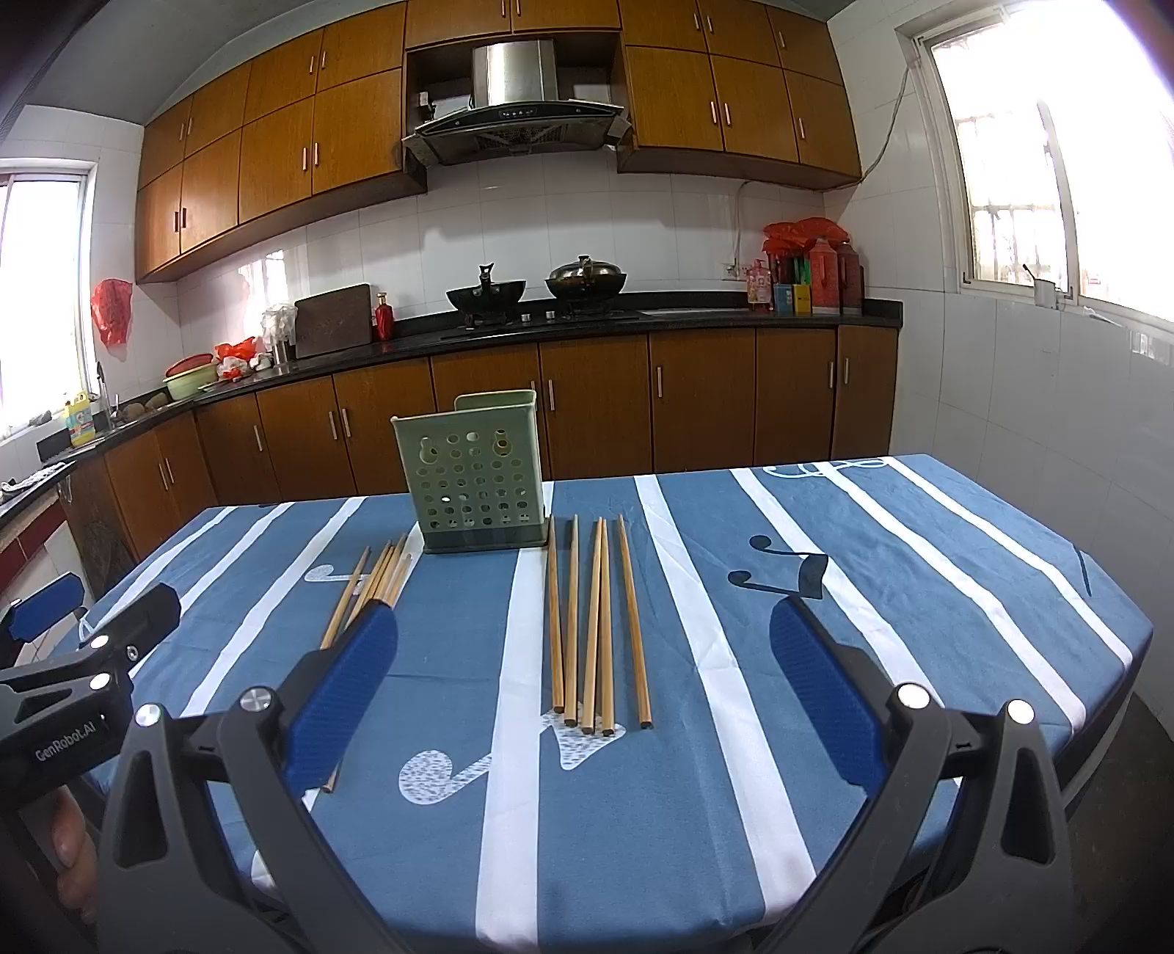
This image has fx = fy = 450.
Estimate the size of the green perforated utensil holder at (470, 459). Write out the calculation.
Physical size ≈ 15.8 cm
Opposite edges: (463, 395), (475, 550)
Apparent size = √((475 − 463)² + (550 − 395)²) = 155 px
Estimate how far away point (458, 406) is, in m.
0.446
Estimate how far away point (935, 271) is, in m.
1.256
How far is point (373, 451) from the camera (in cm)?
154.7
